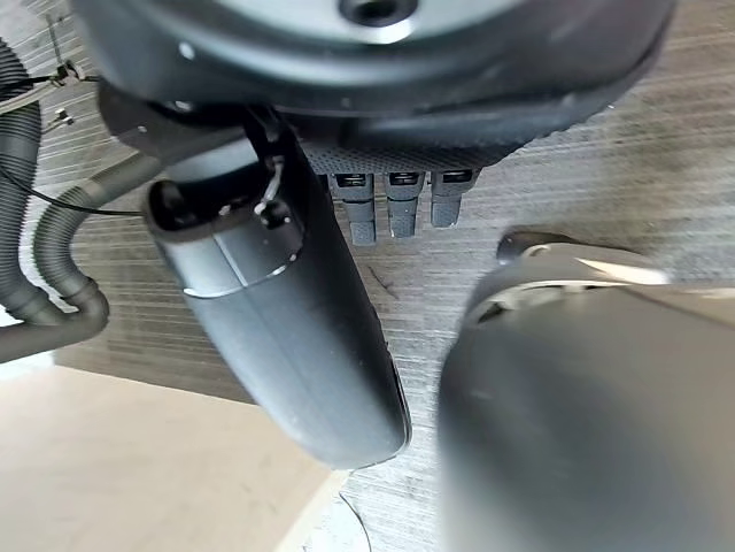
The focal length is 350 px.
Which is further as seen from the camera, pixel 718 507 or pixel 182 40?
pixel 718 507

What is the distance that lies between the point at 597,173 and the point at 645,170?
5.8 cm

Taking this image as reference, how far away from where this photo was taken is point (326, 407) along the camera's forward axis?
72 mm

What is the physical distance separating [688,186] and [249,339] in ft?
2.051

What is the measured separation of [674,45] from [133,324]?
47.31 inches

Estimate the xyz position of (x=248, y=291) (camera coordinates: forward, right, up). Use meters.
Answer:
(0.056, -0.019, -0.001)

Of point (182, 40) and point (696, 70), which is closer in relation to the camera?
point (182, 40)

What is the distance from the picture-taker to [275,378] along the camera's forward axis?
0.067 meters

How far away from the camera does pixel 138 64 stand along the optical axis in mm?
43

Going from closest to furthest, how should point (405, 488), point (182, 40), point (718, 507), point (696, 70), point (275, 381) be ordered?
point (182, 40) < point (275, 381) < point (718, 507) < point (696, 70) < point (405, 488)

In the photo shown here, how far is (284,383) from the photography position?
6.7 centimetres

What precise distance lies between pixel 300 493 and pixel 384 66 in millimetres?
626

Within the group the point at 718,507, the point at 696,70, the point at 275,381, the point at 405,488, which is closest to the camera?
the point at 275,381

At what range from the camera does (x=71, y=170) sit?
2.943 ft

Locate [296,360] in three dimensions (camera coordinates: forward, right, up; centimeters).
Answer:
(6.5, -1.3, -1.4)

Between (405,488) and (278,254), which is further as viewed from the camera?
(405,488)

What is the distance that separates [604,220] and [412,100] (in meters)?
0.571

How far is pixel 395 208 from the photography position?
0.157 m

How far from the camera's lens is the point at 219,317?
2.33 inches

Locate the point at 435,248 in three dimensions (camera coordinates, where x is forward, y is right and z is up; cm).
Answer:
(59.7, 11.7, 6.6)

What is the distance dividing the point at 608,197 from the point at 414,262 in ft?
0.978

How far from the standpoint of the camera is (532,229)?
53.9 cm

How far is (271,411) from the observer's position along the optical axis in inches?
2.93
